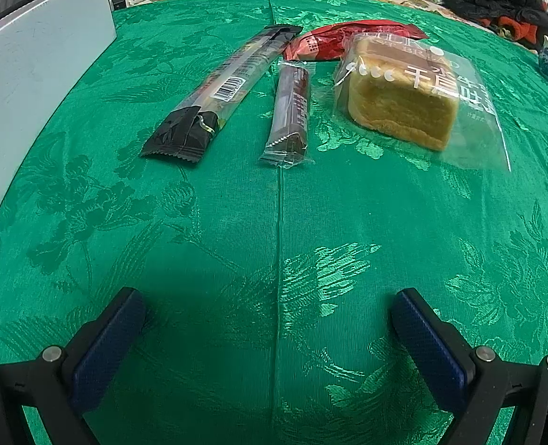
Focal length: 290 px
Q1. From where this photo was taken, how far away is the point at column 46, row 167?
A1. 15.9 centimetres.

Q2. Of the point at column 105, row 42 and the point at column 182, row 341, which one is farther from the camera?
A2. The point at column 105, row 42.

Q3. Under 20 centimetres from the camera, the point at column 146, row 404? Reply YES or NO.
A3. YES.

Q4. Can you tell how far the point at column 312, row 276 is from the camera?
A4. 12.3 centimetres.

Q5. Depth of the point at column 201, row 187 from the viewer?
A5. 15.0 centimetres.

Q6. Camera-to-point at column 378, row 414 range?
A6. 9.0 centimetres.

